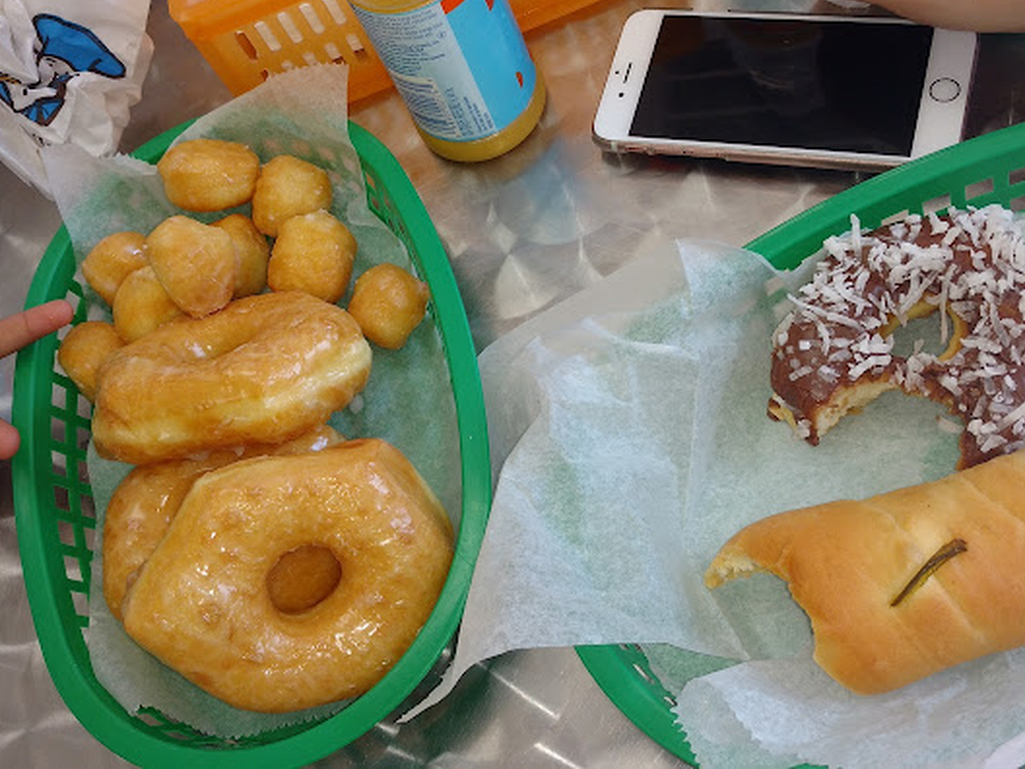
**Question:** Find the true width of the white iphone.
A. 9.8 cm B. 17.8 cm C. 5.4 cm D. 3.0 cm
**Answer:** C. 5.4 cm

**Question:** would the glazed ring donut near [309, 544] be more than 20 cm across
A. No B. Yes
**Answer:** A. No

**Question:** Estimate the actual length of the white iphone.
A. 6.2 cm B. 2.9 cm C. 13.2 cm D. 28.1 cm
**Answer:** C. 13.2 cm

